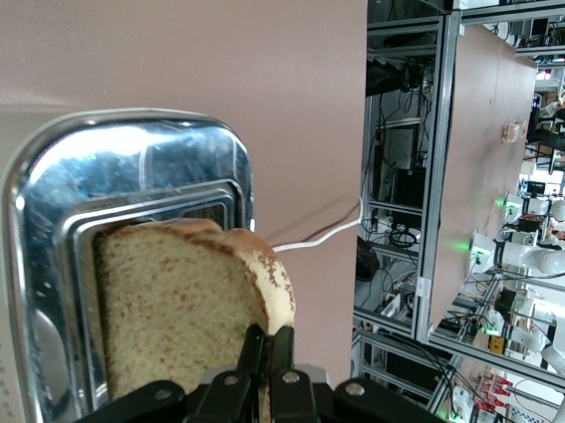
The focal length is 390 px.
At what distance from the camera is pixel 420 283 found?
1444 mm

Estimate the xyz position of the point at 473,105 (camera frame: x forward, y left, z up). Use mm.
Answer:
(1463, -744, 415)

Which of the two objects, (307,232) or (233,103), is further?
(307,232)

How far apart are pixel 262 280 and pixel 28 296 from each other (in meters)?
0.107

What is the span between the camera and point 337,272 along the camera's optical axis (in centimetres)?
78.2

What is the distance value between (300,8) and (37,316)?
0.531 m

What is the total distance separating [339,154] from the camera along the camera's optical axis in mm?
711

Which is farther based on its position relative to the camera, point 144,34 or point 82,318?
point 144,34

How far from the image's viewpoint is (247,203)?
270mm

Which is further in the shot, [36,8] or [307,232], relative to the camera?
[307,232]

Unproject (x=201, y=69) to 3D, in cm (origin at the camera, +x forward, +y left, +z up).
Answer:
(43.9, 9.2, 16.3)

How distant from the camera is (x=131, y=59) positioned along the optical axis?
1.224 feet

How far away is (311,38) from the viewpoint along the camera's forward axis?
0.588 m

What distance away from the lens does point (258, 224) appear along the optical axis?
567mm

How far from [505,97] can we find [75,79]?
217.9 cm

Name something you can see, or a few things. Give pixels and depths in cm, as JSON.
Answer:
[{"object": "bread", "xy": [178, 300], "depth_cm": 17.9}]

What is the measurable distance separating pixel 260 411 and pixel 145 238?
9.6 cm

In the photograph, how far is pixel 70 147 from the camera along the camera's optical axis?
0.570 ft
